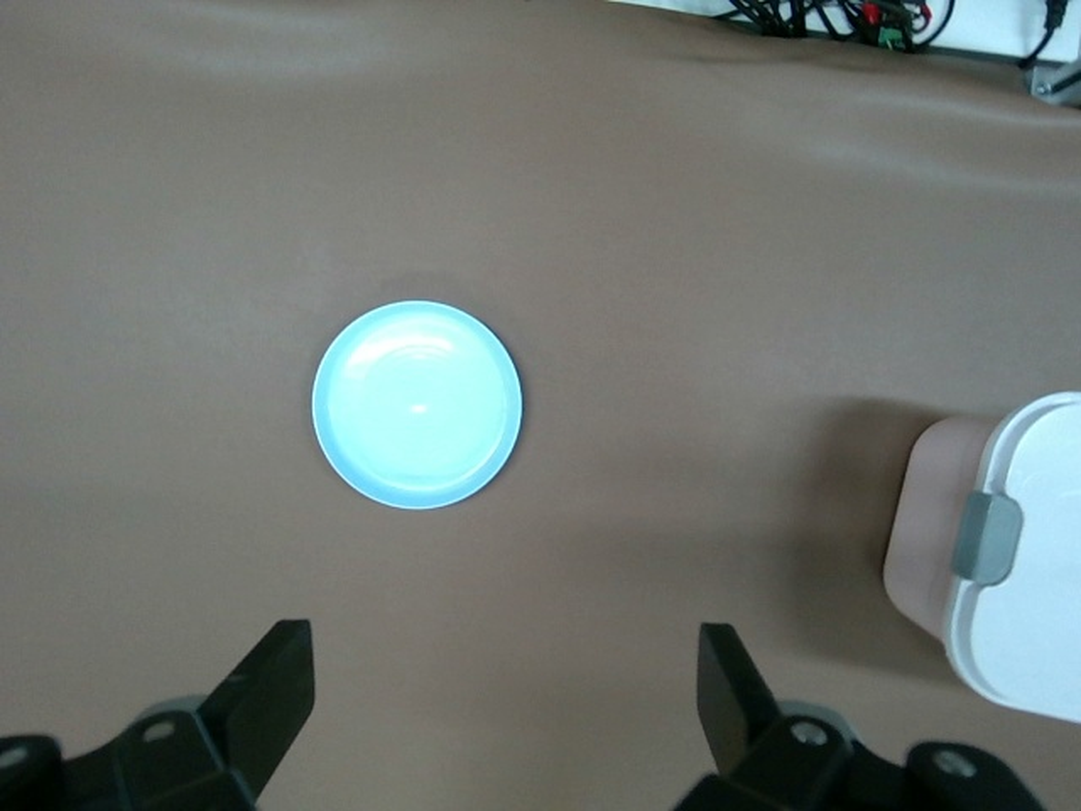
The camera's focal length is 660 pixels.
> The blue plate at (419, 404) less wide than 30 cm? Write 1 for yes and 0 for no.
1
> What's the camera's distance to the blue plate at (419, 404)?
59.2 cm
